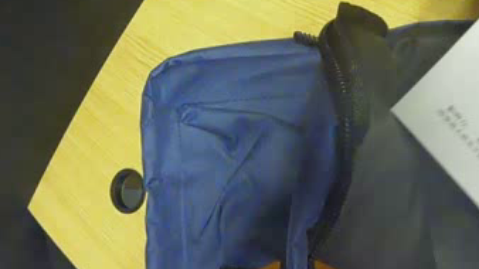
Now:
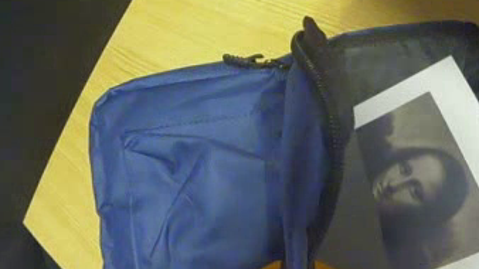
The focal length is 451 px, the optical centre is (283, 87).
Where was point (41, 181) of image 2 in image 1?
[49, 171]
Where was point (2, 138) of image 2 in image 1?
[13, 127]
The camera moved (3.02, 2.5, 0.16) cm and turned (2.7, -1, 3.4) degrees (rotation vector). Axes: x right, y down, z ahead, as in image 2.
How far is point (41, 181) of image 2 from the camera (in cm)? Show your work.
In image 1: (49, 171)
Lens distortion: too large to triangulate
Estimated depth ≈ 53.0 cm
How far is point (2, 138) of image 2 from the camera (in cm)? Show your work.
In image 1: (13, 127)
Lens distortion: too large to triangulate
Estimated depth ≈ 44.2 cm
